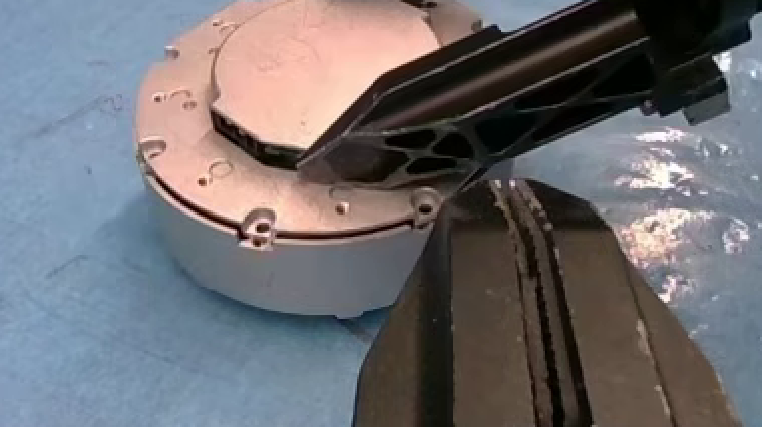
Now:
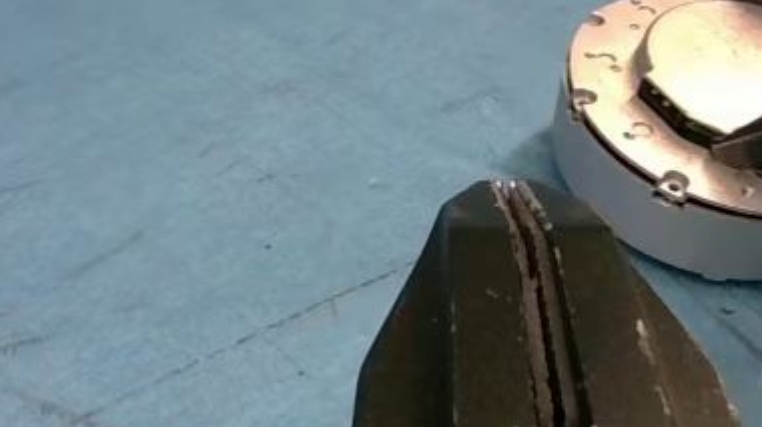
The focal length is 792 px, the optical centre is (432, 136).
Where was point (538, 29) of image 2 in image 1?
[164, 20]
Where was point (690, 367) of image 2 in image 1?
on the gripper
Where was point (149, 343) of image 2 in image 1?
out of view
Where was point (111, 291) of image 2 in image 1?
out of view
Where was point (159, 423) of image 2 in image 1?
out of view
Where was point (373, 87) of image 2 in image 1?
out of view
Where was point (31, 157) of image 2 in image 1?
out of view
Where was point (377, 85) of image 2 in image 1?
out of view
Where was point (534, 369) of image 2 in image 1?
on the gripper
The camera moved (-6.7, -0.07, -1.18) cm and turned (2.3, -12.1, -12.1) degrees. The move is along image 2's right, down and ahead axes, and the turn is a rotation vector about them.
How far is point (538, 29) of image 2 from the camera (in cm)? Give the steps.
In image 1: (164, 20)
Lens distortion: small
With the camera's turn undone = (164, 20) rotated by (-2.3, 12.1, 12.1) degrees = (365, 23)
Disparity in x = 365 − 538 = -173 px
Pixels from centre = 365 − 432 = -67 px
Depth = (focal length × move right − pixels from centre × move ahead) ÷ disparity = (792 × (-6.7) − (-67) × (-1.18)) ÷ (-173) = (-5306.4 − 79.06) ÷ (-173) = -5385.46 ÷ (-173) = 31.1 cm
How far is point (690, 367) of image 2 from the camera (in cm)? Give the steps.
In image 1: it moves with the camera, so can't triangulate
Depth ≈ 6.9 cm
